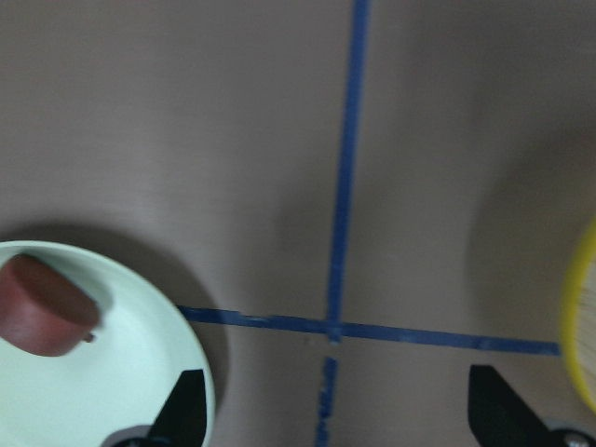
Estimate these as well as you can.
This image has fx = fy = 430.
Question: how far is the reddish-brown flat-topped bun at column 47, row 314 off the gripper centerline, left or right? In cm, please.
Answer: Relative to the jaws, the side-to-side position of the reddish-brown flat-topped bun at column 47, row 314 is 16 centimetres to the left.

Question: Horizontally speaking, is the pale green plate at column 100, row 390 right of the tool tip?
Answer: Nope

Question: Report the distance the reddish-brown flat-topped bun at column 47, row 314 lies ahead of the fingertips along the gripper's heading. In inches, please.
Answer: Ignoring sideways offset, the reddish-brown flat-topped bun at column 47, row 314 is ahead of the fingertips along the gripper's pointing direction by 3 inches.

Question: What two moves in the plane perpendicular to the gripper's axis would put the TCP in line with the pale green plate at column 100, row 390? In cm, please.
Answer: The alignment correction needed for the pale green plate at column 100, row 390 in the gripper's frame is 15 centimetres to the left and 7 centimetres down.

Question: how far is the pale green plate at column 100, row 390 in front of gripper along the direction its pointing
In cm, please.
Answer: Ignoring sideways offset, the pale green plate at column 100, row 390 is ahead of the fingertips along the gripper's pointing direction by 13 centimetres.

